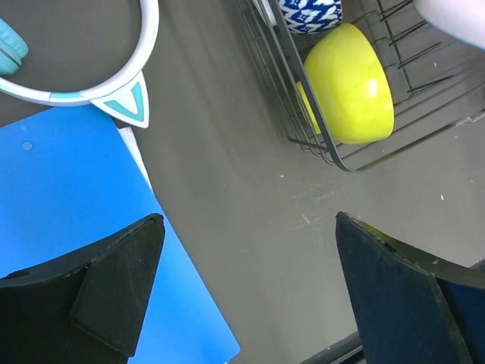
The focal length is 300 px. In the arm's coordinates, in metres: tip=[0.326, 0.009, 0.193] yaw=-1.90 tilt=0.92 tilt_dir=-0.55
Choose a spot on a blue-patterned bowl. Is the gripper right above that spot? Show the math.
Blue-patterned bowl: pixel (307, 17)
Where the gripper would land: (204, 203)
Gap right in the picture ~ 0.073 m
Gap up in the picture ~ 0.159 m
Picture right, in the arm's axes = (cos(yaw), sin(yaw)) = (cos(-1.90), sin(-1.90)) = (-0.323, -0.946)
Picture up, in the arm's axes = (-sin(yaw), cos(yaw)) = (0.946, -0.323)
Move = gap right * picture right + gap up * picture up = 0.073 * (-0.323, -0.946) + 0.159 * (0.946, -0.323) = (0.127, -0.120) m
New position = tip + move = (0.326, 0.009) + (0.127, -0.120) = (0.453, -0.111) m
Length of the move = sqrt(0.127**2 + (-0.120)**2) = 0.175 m
Lined up (within 0.02 m)? 0.175 >= 0.02, so no
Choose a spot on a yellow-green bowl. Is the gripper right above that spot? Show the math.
Yellow-green bowl: pixel (344, 70)
Where the gripper would land: (204, 203)
Gap right in the picture ~ 0.092 m
Gap up in the picture ~ 0.107 m
Picture right, in the arm's axes = (cos(yaw), sin(yaw)) = (cos(-1.90), sin(-1.90)) = (-0.323, -0.946)
Picture up, in the arm's axes = (-sin(yaw), cos(yaw)) = (0.946, -0.323)
Move = gap right * picture right + gap up * picture up = 0.092 * (-0.323, -0.946) + 0.107 * (0.946, -0.323) = (0.072, -0.122) m
New position = tip + move = (0.326, 0.009) + (0.072, -0.122) = (0.398, -0.113) m
Length of the move = sqrt(0.072**2 + (-0.122)**2) = 0.142 m
Lined up (within 0.02 m)? 0.142 >= 0.02, so no
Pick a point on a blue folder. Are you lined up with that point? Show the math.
Blue folder: pixel (74, 187)
Where the gripper would land: (204, 203)
Gap right in the picture ~ -0.123 m
Gap up in the picture ~ 0.017 m
Picture right, in the arm's axes = (cos(yaw), sin(yaw)) = (cos(-1.90), sin(-1.90)) = (-0.323, -0.946)
Picture up, in the arm's axes = (-sin(yaw), cos(yaw)) = (0.946, -0.323)
Move = gap right * picture right + gap up * picture up = -0.123 * (-0.323, -0.946) + 0.017 * (0.946, -0.323) = (0.056, 0.111) m
New position = tip + move = (0.326, 0.009) + (0.056, 0.111) = (0.382, 0.120) m
Length of the move = sqrt(0.056**2 + 0.111**2) = 0.124 m
Lined up (within 0.02 m)? 0.124 >= 0.02, so no
